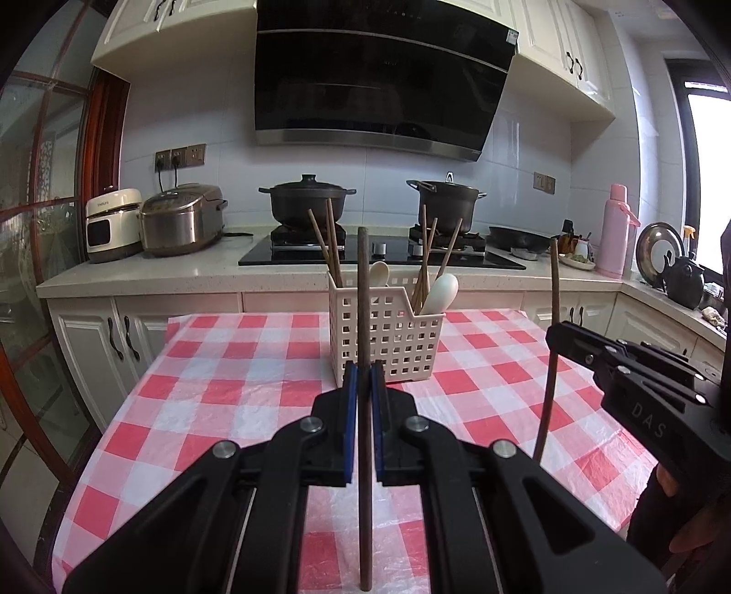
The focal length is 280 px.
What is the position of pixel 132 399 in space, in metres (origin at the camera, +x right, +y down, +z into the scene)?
(-0.338, 0.143, 0.288)

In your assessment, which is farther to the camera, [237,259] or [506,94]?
[506,94]

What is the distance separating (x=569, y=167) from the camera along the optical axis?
46.73 inches

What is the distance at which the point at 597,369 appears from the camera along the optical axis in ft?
0.35

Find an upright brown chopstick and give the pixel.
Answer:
(362,296)

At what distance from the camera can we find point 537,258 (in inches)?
37.50

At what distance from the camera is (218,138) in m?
0.91

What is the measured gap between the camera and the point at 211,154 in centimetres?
92.7

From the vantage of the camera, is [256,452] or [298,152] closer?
[256,452]

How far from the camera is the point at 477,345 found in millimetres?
510

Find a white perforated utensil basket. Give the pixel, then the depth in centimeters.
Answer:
(387, 337), 36.1 centimeters

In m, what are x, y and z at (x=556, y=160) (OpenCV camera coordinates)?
(1.075, -0.786, 1.168)

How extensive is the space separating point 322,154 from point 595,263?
49.62 inches

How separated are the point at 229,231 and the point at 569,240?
58.13 inches

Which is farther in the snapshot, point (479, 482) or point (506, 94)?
point (506, 94)

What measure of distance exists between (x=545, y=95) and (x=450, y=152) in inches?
26.94

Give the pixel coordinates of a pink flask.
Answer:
(613,230)

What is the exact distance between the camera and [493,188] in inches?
46.73

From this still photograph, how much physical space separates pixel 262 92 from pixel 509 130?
1.14m

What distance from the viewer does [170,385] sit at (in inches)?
13.23

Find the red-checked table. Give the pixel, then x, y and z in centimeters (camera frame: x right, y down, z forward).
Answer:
[227, 401], at (-18.2, 13.5, 32.8)
